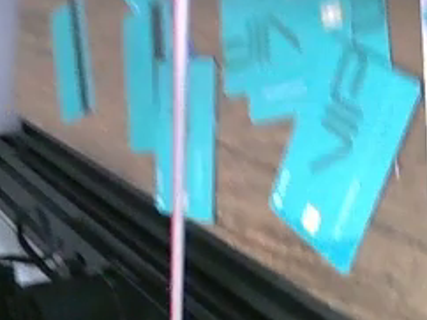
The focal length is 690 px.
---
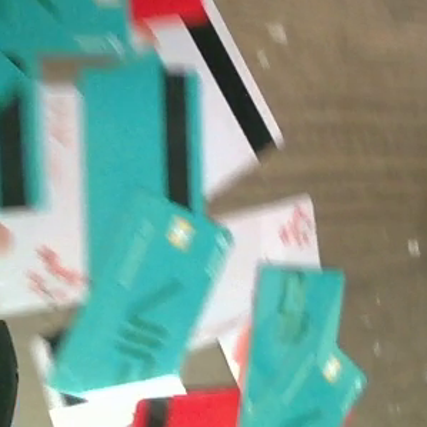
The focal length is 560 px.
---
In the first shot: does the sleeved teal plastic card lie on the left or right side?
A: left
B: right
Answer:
B
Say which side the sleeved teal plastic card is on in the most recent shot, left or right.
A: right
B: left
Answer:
B
